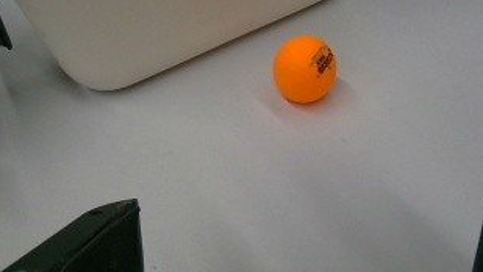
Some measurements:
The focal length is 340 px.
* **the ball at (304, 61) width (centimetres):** 4
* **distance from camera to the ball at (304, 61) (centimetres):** 20
